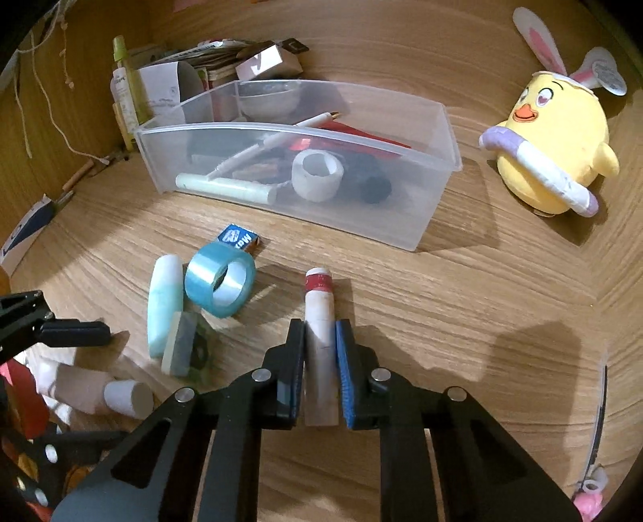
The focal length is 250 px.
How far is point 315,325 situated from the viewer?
0.116 m

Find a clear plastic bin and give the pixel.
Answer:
(400, 213)

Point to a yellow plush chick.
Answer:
(558,159)

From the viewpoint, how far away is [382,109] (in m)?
0.220

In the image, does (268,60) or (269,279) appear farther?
(268,60)

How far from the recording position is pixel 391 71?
0.851ft

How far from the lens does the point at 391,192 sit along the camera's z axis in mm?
134

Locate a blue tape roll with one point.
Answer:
(220, 283)

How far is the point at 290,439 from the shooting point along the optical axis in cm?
9.6

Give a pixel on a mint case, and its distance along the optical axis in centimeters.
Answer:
(163,301), 12.5 centimeters

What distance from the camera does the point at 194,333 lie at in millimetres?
109

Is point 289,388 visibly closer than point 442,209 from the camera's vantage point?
Yes

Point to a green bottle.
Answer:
[125, 96]

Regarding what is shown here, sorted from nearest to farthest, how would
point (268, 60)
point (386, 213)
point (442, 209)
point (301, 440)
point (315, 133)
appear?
point (301, 440) → point (315, 133) → point (386, 213) → point (442, 209) → point (268, 60)

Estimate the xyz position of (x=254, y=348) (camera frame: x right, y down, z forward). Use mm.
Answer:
(-34, 44, 125)

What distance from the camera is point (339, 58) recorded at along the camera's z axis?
0.883 feet

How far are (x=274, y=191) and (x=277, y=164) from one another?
2.5 cm

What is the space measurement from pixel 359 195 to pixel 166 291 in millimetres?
131

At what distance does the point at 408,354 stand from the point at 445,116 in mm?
184

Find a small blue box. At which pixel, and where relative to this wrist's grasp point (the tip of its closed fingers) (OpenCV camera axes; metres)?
[239,238], offset (-0.054, -0.056, 0.035)

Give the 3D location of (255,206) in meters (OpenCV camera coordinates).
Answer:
(-0.050, -0.048, 0.193)

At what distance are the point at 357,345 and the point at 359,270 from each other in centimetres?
6.6

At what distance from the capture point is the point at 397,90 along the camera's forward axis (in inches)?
11.02
